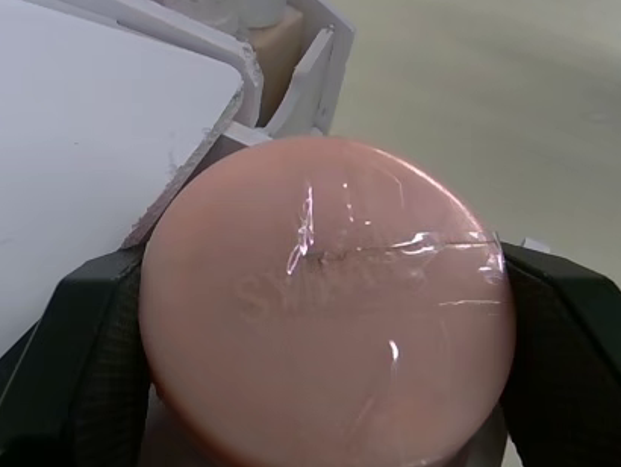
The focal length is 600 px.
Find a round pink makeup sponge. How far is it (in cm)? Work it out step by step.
Location: (327, 314)
Opposite edges: (191, 184), (457, 450)
Span in pixels = √((457 − 191)² + (450 − 184)²) = 376 px
Real span ≈ 5.5 cm
Distance from the camera = focal length × real span ÷ span in pixels = 600 × 5.5 ÷ 376 = 8.8 cm
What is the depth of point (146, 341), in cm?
8.5
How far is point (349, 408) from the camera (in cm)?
7.5
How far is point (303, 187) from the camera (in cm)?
9.5
